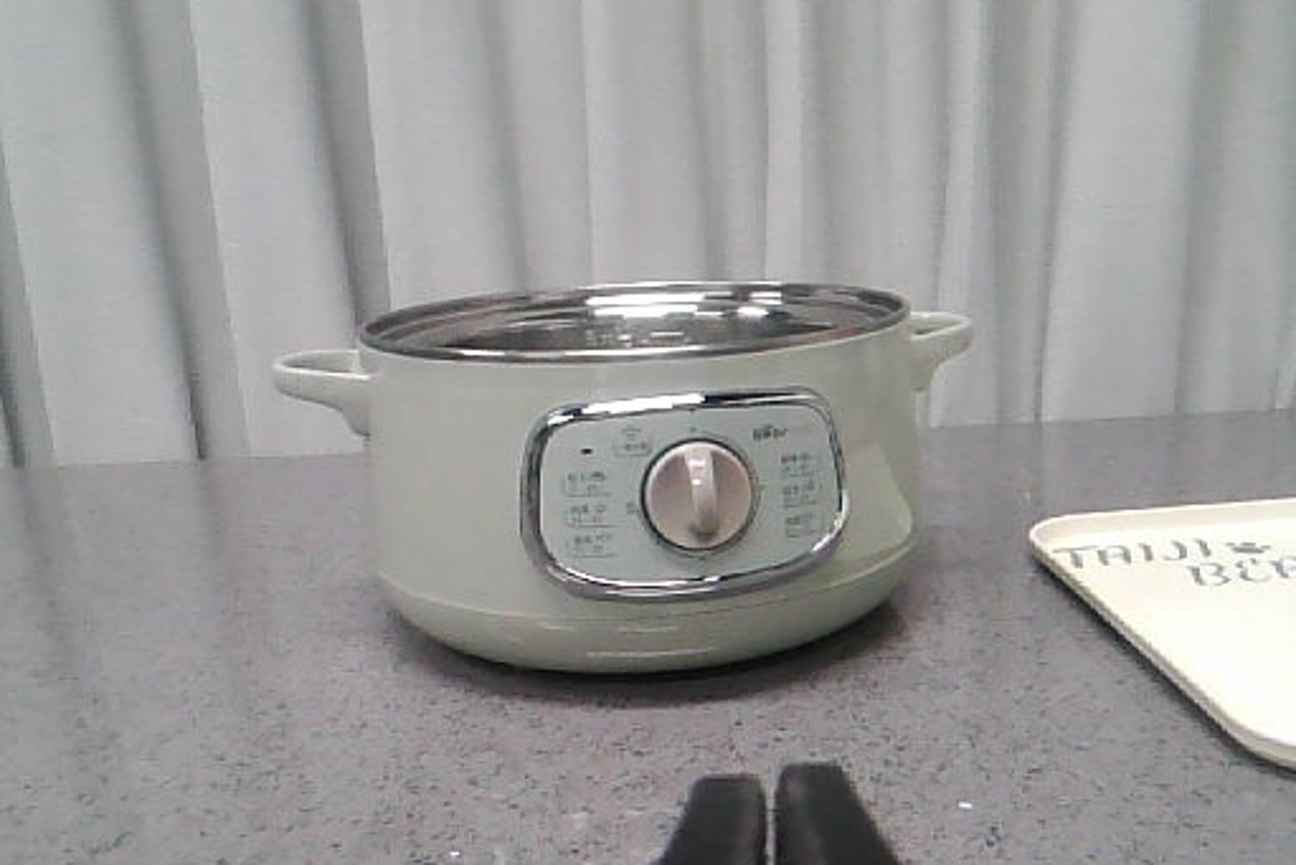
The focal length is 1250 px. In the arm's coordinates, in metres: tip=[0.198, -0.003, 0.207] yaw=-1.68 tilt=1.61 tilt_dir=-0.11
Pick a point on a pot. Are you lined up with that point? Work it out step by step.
Pot: pixel (642, 528)
Going straight down, the gripper lands: below the image
Offset right in the image: about -0.038 m
Offset up in the image: about 0.319 m
Image right, in the arm's axes = (cos(yaw), sin(yaw)) = (cos(-1.68), sin(-1.68)) = (-0.109, -0.994)
Image up, in the arm's axes = (-sin(yaw), cos(yaw)) = (0.994, -0.109)
Move = offset right * image right + offset up * image up = -0.038 * (-0.109, -0.994) + 0.319 * (0.994, -0.109) = (0.321, 0.003) m
New position = tip + move = (0.198, -0.003) + (0.321, 0.003) = (0.519, 0.000) m
Length of the move = sqrt(0.321^2 + 0.003^2) = 0.321 m
Lined up (within 0.02 m)? 0.321 >= 0.02, so no
